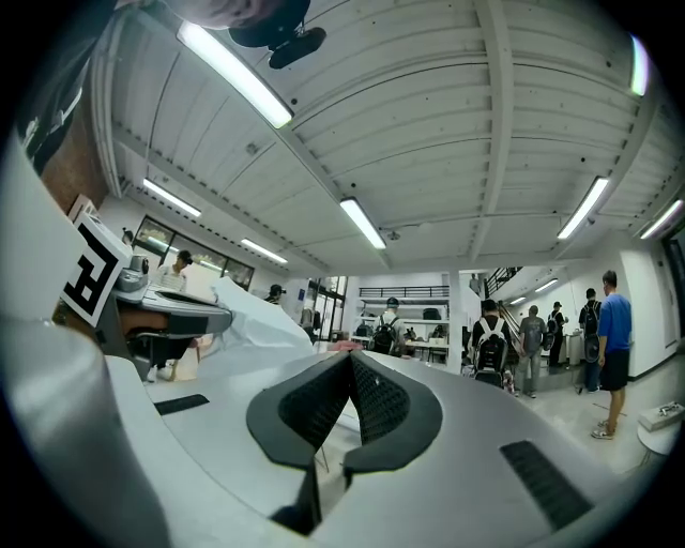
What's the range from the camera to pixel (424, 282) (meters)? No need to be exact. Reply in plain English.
From the lens, pixel (424, 282) is about 6.9 metres away.
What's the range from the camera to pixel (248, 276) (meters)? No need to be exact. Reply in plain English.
From the lens, pixel (248, 276) is about 4.8 metres away.
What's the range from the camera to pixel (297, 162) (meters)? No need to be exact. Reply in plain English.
From the lens, pixel (297, 162) is about 1.4 metres away.
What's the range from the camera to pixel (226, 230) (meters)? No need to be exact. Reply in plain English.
From the lens, pixel (226, 230) is about 3.4 metres away.
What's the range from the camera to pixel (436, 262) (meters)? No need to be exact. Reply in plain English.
From the lens, pixel (436, 262) is about 3.4 metres away.
